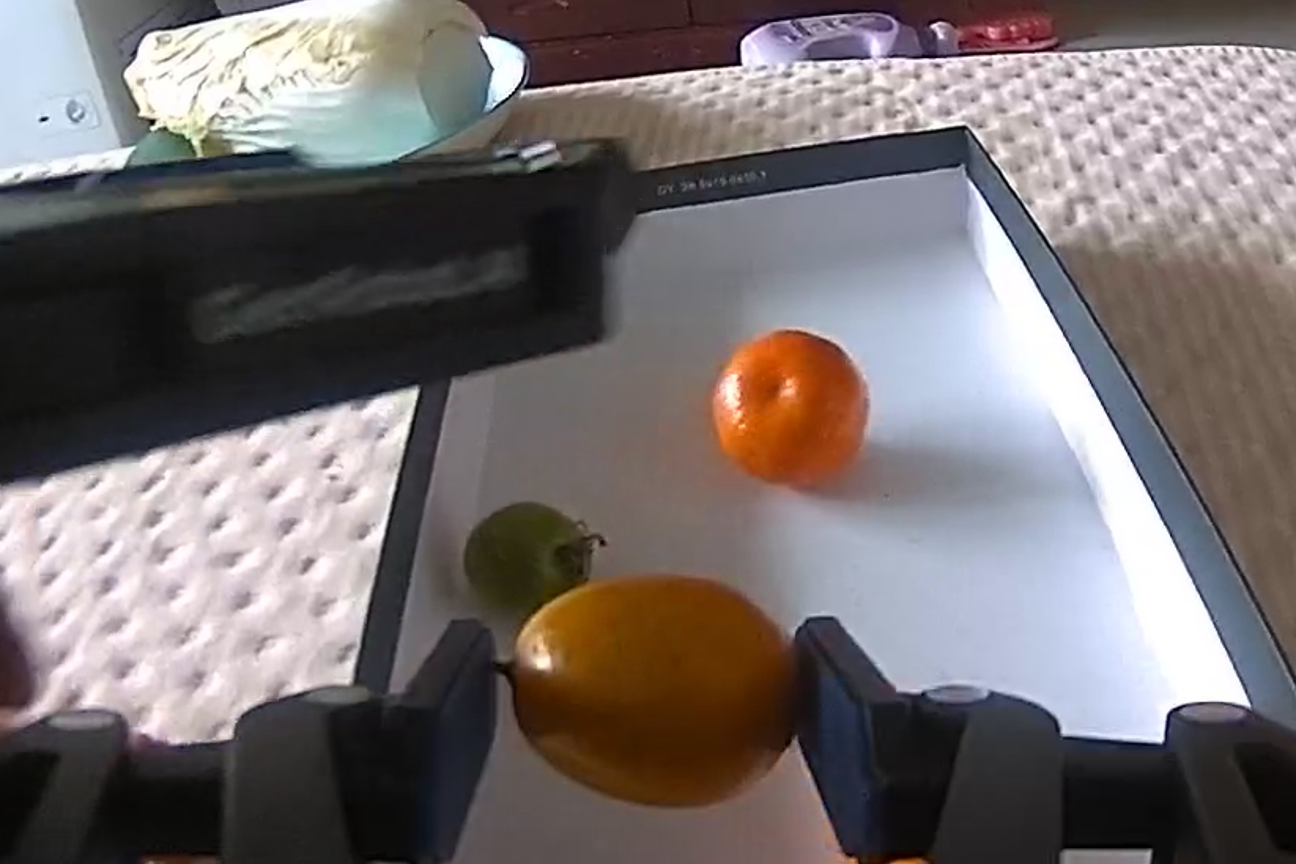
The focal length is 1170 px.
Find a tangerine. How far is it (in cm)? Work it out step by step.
Location: (789, 405)
Endpoints: (790, 329), (790, 490)
Apparent span = 490 - 329 = 161 px
True span: about 4.1 cm
Depth = focal length * true span / apparent span = 1170 * 4.1 / 161 = 29.8 cm
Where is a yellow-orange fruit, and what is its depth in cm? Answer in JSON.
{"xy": [655, 688], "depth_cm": 12.1}
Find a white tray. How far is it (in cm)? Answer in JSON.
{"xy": [1140, 479], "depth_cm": 25.3}
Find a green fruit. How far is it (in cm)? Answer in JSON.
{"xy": [526, 554], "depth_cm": 27.1}
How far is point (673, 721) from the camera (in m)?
0.120
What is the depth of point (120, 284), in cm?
8.9
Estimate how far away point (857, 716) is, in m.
0.102
